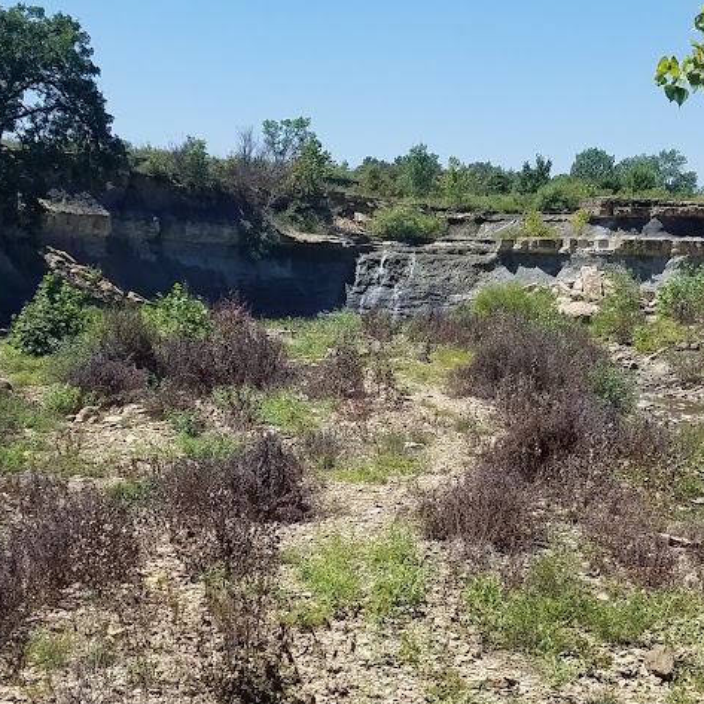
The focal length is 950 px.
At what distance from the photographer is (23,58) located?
24.1m

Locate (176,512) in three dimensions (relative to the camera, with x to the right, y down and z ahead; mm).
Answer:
(-1838, 1694, 9953)

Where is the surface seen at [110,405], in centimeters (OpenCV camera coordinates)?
(-384, 88, 1535)

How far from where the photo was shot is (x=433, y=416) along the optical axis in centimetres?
1583

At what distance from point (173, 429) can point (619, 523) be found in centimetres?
661

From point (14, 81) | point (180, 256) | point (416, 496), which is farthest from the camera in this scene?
point (180, 256)

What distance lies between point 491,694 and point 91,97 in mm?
22468

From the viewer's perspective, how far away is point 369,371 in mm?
18879

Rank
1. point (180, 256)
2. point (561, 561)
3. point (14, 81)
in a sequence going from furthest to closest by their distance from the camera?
point (180, 256), point (14, 81), point (561, 561)

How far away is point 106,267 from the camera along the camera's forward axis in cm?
2782

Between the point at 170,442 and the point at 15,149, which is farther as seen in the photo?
the point at 15,149

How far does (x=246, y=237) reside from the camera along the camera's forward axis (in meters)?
31.0

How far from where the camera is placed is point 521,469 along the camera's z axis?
39.6 feet

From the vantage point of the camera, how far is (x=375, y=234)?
113ft

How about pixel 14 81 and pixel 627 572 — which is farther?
pixel 14 81

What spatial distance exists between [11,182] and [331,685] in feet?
68.3

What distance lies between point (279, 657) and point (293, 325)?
20.3m

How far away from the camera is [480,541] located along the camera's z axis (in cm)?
956

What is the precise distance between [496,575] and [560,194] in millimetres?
30395

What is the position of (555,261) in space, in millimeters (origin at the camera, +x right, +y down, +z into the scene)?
(6915, -3029, 32372)

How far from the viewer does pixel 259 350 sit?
59.5 ft

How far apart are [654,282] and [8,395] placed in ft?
72.8

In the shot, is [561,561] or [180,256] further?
[180,256]
